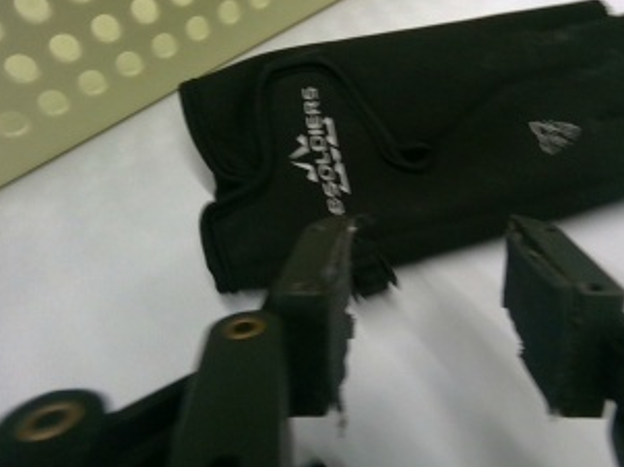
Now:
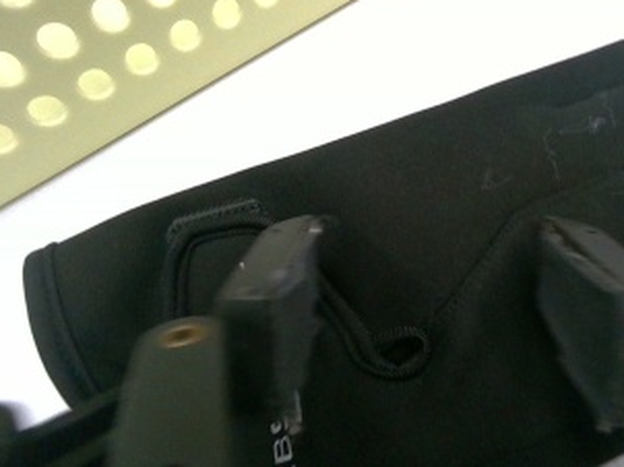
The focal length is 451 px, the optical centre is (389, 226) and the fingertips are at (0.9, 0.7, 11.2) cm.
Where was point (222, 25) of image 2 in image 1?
[226, 21]
